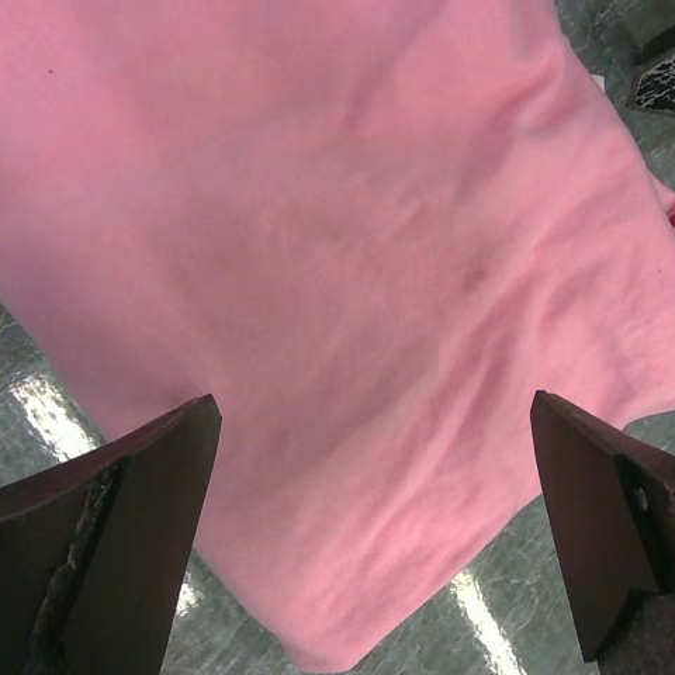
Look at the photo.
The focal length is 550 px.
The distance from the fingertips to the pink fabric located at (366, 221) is 5.6 cm.
